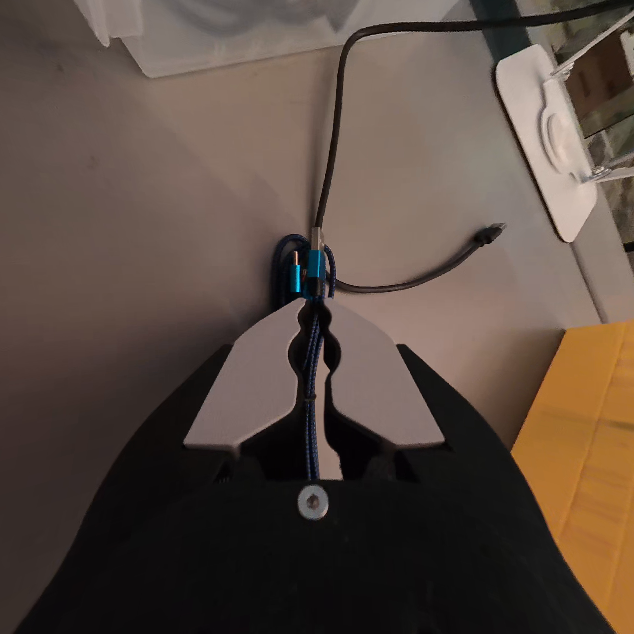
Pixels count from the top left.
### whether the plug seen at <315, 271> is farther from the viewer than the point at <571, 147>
No.

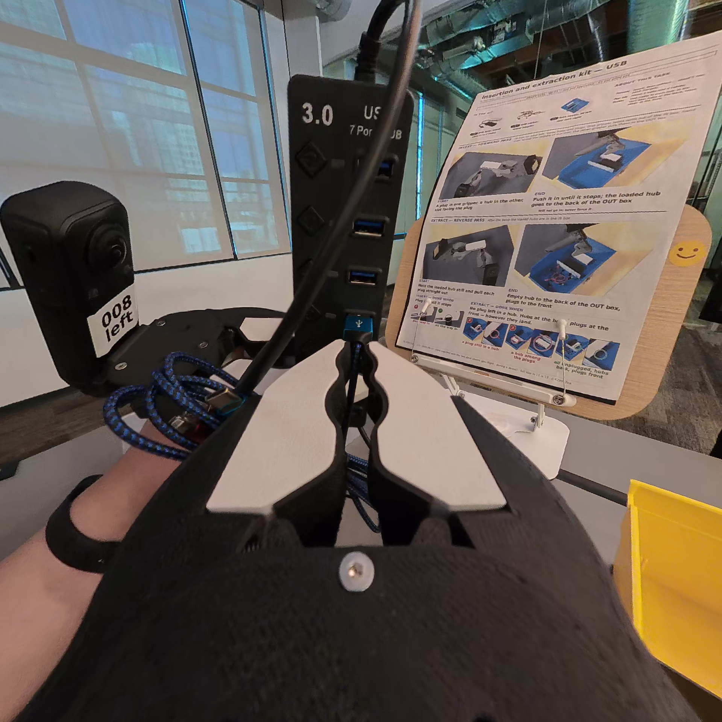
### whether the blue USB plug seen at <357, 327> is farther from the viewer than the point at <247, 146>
No.

